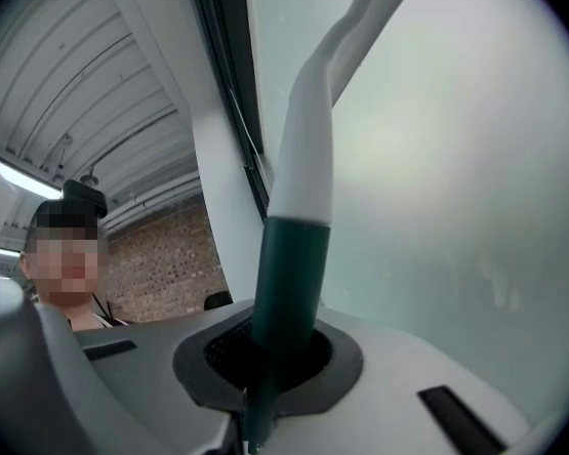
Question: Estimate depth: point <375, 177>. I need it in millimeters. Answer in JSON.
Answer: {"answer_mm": 139}

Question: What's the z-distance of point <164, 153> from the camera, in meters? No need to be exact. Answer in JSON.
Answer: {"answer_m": 1.40}

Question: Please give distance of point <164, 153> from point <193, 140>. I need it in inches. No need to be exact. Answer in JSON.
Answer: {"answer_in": 15}

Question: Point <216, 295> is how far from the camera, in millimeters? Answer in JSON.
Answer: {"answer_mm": 1620}

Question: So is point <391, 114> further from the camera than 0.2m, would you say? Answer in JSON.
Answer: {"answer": false}

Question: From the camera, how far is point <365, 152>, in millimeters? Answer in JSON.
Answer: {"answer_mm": 138}

